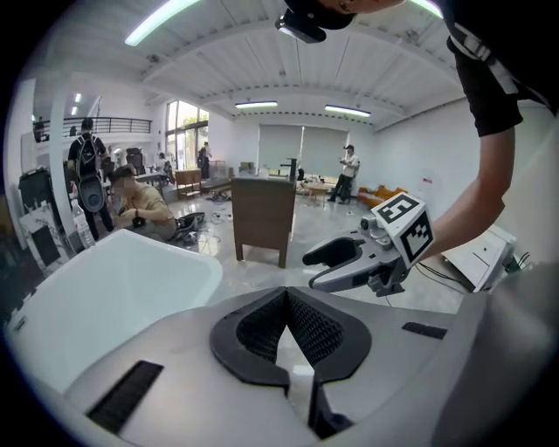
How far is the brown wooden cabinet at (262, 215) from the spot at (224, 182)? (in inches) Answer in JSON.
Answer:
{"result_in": 160.5}
